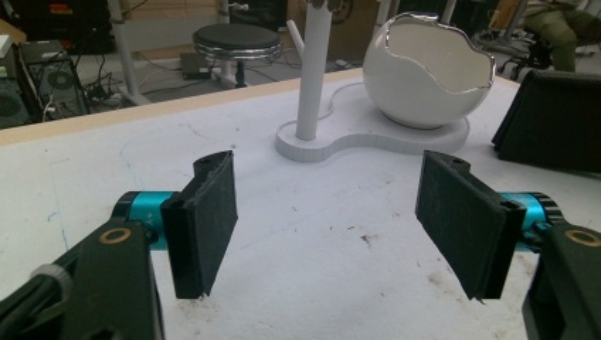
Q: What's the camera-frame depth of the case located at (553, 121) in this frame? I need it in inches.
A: approx. 11.6 inches
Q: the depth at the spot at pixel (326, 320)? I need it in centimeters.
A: approx. 16.7 centimeters
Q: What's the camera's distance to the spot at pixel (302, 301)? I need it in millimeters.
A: approx. 174 millimeters
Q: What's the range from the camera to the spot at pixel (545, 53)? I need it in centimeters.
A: approx. 278.8 centimeters
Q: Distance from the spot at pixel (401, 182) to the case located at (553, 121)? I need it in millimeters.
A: approx. 164 millimeters
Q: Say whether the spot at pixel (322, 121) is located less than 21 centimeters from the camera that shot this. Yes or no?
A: no
